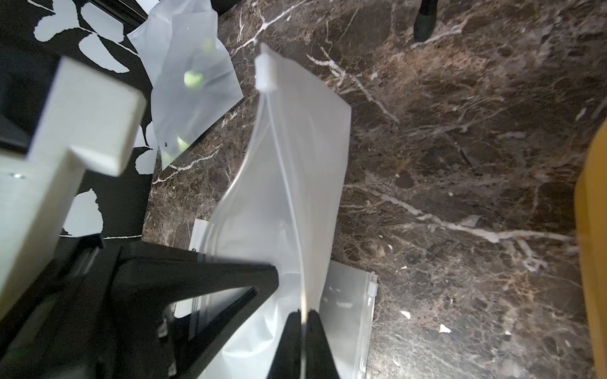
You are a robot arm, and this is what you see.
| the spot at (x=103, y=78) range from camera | 6.5cm. |
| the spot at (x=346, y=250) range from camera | 22.8cm. |
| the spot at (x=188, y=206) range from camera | 42.4cm. |
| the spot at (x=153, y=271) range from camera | 8.9cm. |
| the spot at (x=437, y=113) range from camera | 20.3cm. |
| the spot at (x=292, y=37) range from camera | 33.2cm. |
